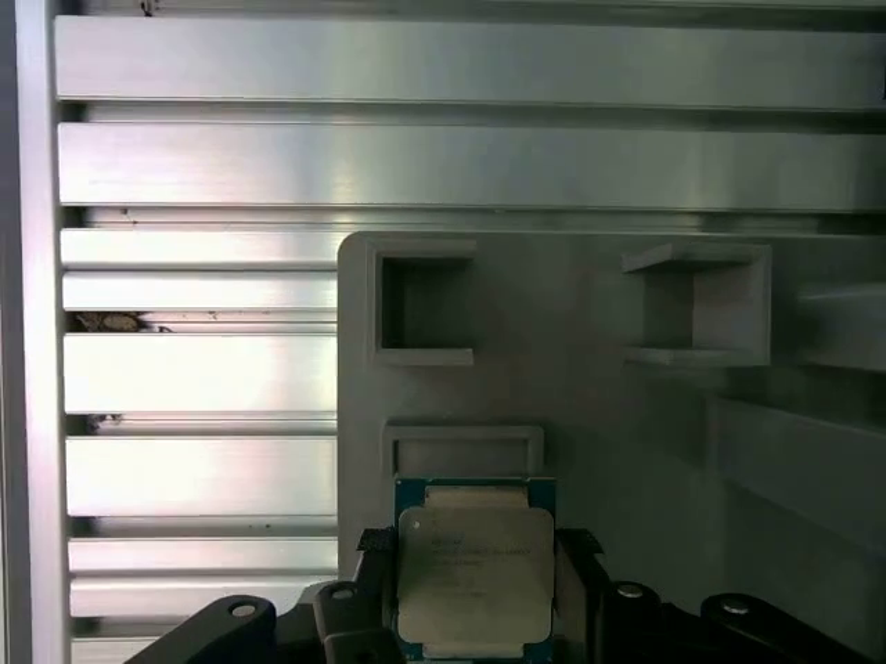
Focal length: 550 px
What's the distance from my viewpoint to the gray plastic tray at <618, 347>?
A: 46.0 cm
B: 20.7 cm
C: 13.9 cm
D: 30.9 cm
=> B: 20.7 cm
